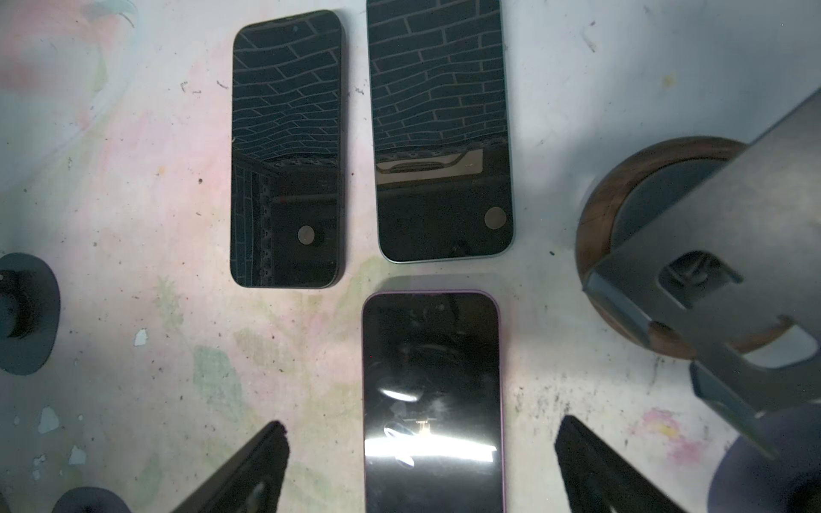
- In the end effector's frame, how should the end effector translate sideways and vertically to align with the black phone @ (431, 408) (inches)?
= right 0.3 and down 1.5
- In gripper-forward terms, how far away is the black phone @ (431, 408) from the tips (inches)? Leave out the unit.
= 1.6
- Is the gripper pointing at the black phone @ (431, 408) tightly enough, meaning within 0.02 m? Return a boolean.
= False
